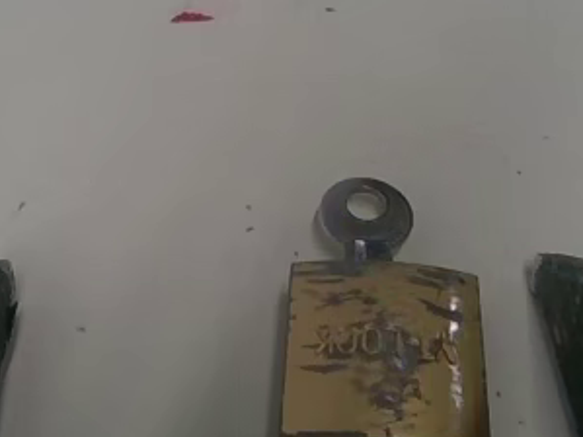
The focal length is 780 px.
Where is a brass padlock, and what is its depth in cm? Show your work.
Position in the image: (385, 387)
Opposite edges: (283, 412), (485, 398)
Size in the image = sqrt((485 - 283)^2 + (412 - 398)^2) = 202 px
Real size ≈ 2.3 cm
Depth = focal length * real size / size in the image = 780 * 2.3 / 202 = 8.9 cm
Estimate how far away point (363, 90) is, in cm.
12.3
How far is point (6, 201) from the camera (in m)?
0.12
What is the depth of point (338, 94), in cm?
12.3
